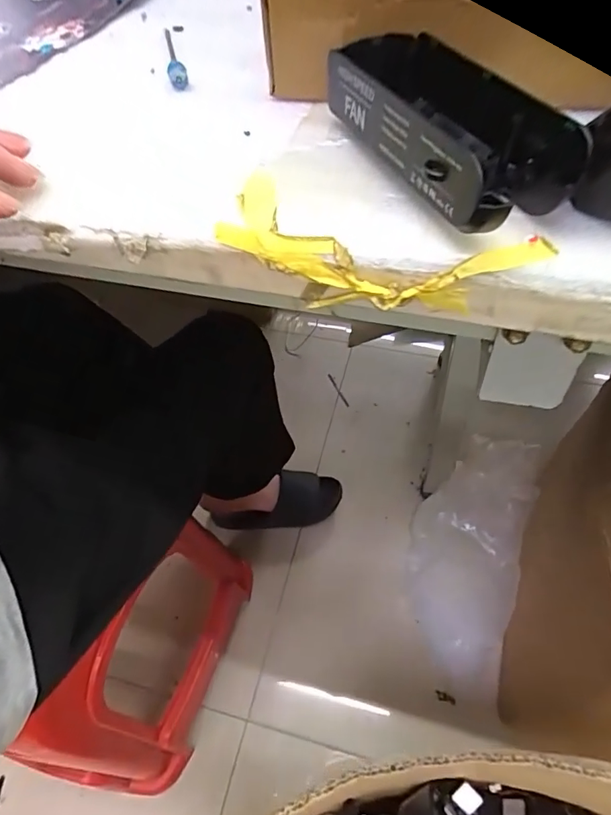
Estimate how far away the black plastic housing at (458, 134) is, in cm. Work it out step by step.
Endpoints: (329, 52), (571, 196)
Actual size ≈ 10.5 cm
Size in the image = √((571 − 329)² + (196 − 52)²) = 282 px
Focal length ≈ 470 px
Distance = focal length × actual size / size in the image = 470 × 10.5 / 282 = 17.5 cm
